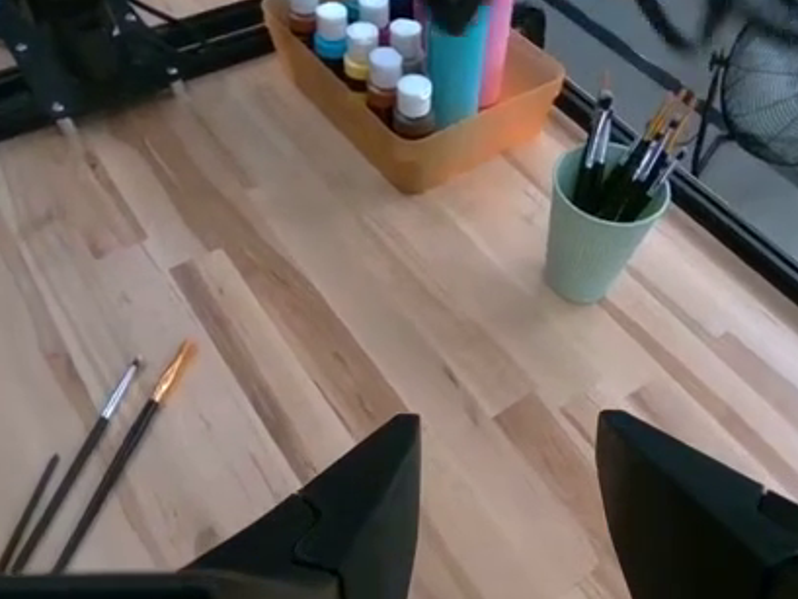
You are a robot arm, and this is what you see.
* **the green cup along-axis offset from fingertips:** 0.34 meters
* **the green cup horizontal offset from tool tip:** 0.08 meters to the right
